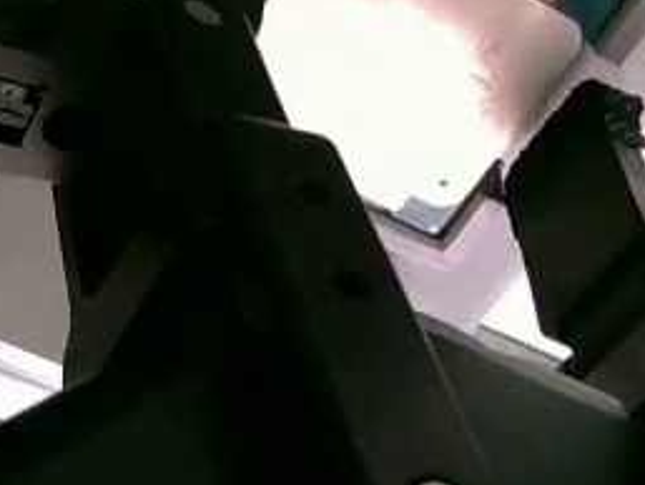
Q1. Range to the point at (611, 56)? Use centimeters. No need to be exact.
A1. 15 cm.

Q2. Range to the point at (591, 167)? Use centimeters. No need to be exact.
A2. 13 cm.

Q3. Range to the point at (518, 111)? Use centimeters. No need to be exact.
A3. 15 cm.

